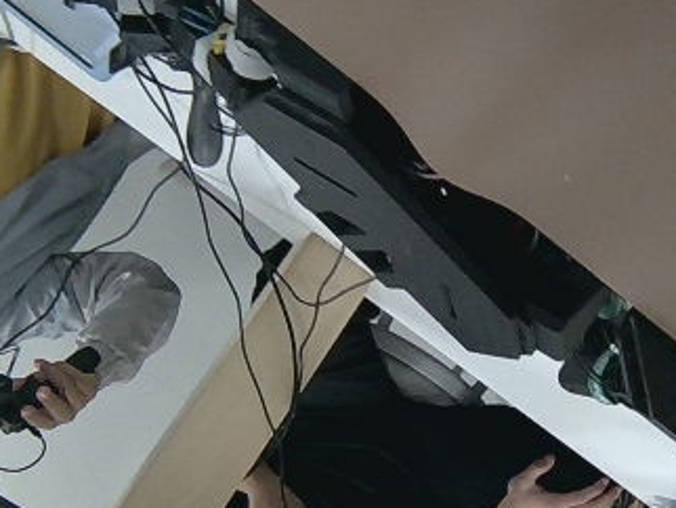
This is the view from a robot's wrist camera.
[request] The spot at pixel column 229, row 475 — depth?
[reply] 109.2 cm
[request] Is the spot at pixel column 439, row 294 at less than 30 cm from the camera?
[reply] no
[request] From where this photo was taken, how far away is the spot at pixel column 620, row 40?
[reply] 39.1 cm
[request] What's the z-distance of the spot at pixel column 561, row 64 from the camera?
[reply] 42.6 cm
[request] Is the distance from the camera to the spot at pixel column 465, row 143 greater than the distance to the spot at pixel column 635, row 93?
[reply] yes
